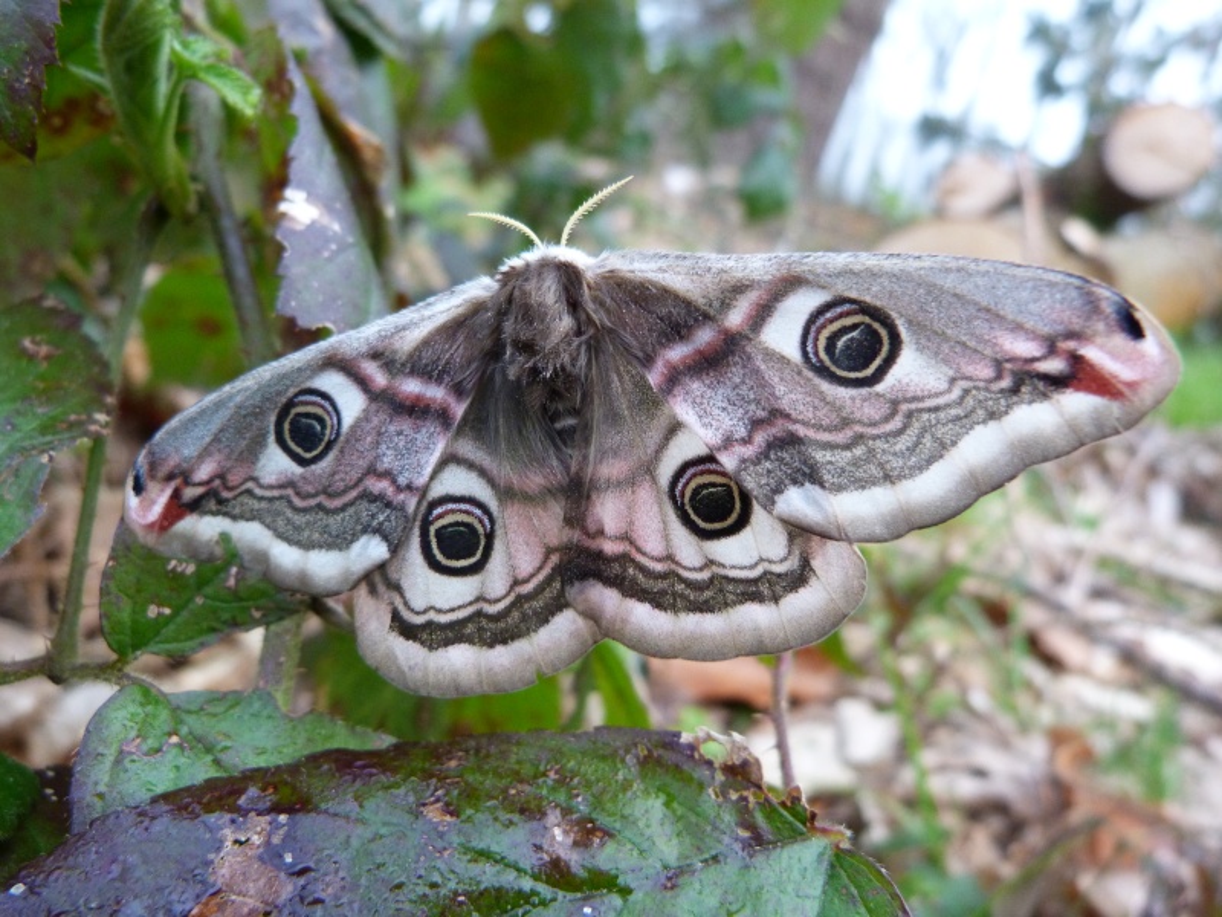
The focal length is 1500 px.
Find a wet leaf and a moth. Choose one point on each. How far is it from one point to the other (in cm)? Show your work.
Wet leaf: at (188, 743), depth ≈ 9.1 cm
Moth: at (637, 447), depth ≈ 10.5 cm
Difference across the image ≈ 3.3 cm
Depth difference = 10.5 - 9.1 = 1.4 cm
Total distance = √(difference across the image² + depth difference²) = √(3.3² + 1.4²) = 3.6 cm
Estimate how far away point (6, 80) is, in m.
0.09
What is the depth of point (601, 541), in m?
0.10
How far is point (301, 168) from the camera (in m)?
0.11
